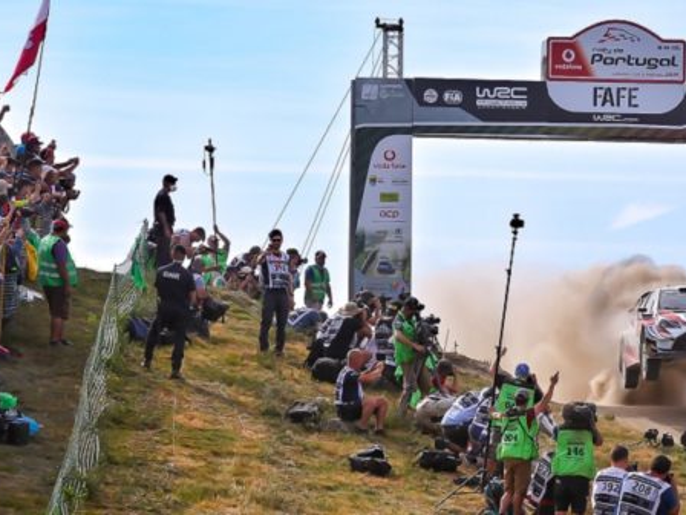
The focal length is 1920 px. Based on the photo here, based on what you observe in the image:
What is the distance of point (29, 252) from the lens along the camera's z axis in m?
23.9

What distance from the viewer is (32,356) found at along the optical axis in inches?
929

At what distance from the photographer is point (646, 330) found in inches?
1187

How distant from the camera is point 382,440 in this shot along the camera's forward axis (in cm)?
2401

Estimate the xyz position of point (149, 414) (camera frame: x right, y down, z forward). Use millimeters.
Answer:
(-2325, 1884, 23065)

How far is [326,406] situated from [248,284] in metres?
11.0

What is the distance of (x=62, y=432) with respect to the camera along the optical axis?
20738 millimetres

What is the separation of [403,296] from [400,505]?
19.3 feet

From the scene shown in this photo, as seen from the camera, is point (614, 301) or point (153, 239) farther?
point (614, 301)

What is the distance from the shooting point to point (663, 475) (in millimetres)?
16795

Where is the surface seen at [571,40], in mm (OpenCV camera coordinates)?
(4420, -4185, 36902)

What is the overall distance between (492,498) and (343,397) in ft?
14.1

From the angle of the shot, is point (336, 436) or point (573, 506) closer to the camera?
point (573, 506)

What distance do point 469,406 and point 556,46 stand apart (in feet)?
49.7

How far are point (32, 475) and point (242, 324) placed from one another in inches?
514

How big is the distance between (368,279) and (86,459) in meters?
17.0

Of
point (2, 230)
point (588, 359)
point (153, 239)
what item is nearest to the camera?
point (2, 230)

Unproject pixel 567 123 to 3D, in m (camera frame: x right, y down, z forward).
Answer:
(4.29, -2.56, 36.53)

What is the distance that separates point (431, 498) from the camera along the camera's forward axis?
21435 mm

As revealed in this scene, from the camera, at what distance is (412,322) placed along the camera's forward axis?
24767 mm

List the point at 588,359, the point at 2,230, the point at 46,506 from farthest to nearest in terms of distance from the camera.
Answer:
the point at 588,359 > the point at 2,230 > the point at 46,506

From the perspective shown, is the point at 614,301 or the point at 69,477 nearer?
the point at 69,477

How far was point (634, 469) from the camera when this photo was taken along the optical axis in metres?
19.2
